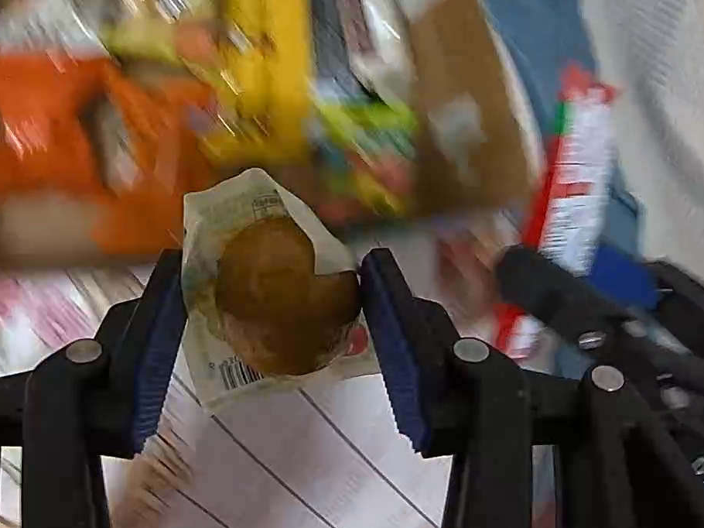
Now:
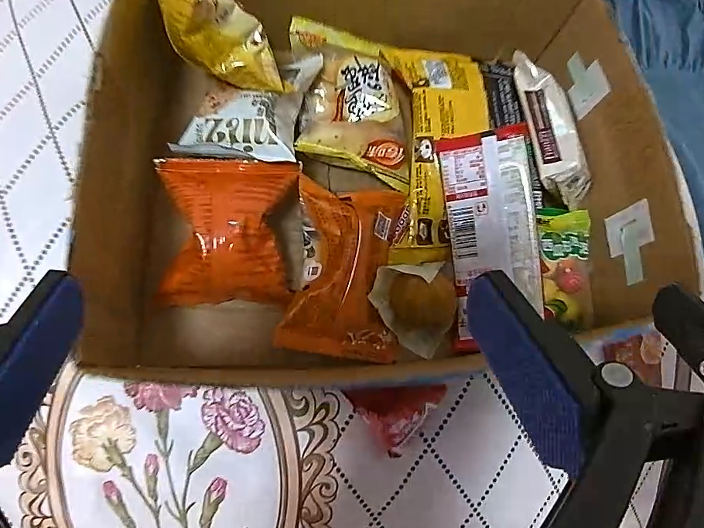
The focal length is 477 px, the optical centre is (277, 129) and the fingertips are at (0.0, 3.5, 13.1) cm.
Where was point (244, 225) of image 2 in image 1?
[56, 121]
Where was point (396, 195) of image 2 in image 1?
[210, 90]
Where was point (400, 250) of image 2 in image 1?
[215, 144]
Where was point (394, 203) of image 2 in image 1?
[209, 98]
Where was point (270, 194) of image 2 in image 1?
[81, 89]
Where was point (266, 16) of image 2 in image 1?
out of view
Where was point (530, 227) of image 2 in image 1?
[345, 121]
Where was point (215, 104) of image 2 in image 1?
[27, 1]
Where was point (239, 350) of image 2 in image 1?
[55, 245]
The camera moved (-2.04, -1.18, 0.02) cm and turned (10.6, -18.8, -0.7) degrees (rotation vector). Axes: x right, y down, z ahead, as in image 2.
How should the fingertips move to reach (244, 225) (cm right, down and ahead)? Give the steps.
In image 1: (56, 121)
Lens distortion: too large to triangulate
Depth by eye ~ 26.2 cm
Right of the camera = (x - centre x) * depth / focal length = (244 - 277) * 26.2 / 477 = -1.8 cm
Down from the camera = (y - centre y) * depth / focal length = (225 - 129) * 26.2 / 477 = 5.3 cm
Offset = (right, down, depth) - fingertips = (-1.8, 5.3, 26.2) - (0.0, 3.5, 13.1) = (-1.8, 1.8, 13.1) cm
If I closed now, would that point be between the fingertips? no
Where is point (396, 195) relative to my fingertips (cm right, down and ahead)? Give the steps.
In image 1: (210, 90)
Lens distortion: too large to triangulate
Depth by eye ~ 29.3 cm
Right of the camera ~ 7.5 cm
Down from the camera ~ 4.2 cm
Offset = (right, down, depth) - fingertips = (7.5, 4.2, 29.3) - (0.0, 3.5, 13.1) = (7.5, 0.7, 16.2) cm
If I closed now, would that point be between the fingertips? no
